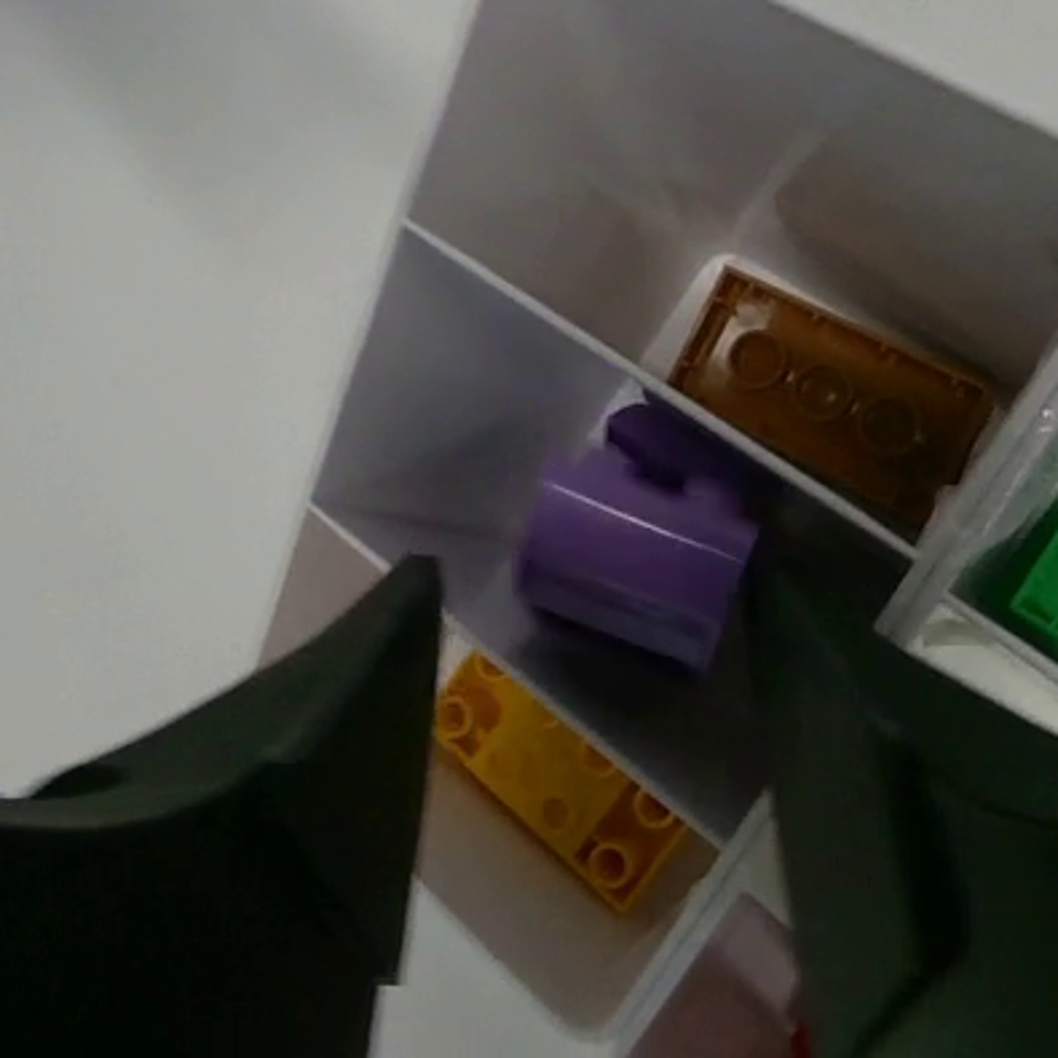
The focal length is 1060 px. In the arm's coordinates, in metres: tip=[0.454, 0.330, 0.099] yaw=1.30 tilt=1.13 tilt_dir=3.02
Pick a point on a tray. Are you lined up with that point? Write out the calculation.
Tray: at (545, 73)
Spot straight below the gripper: (646, 603)
Gap right in the picture: about -0.007 m
Gap up in the picture: about 0.082 m
Picture right, in the arm's axes = (cos(yaw), sin(yaw)) = (cos(1.30), sin(1.30)) = (0.267, 0.964)
Picture up, in the arm's axes = (-sin(yaw), cos(yaw)) = (-0.964, 0.267)
Move = gap right * picture right + gap up * picture up = -0.007 * (0.267, 0.964) + 0.082 * (-0.964, 0.267) = (-0.081, 0.015) m
Target = tip + move = (0.454, 0.330) + (-0.081, 0.015) = (0.373, 0.345) m
Length of the move = sqrt((-0.081)^2 + 0.015^2) = 0.082 m
Lined up (within 0.02 m)? 0.082 >= 0.02, so no
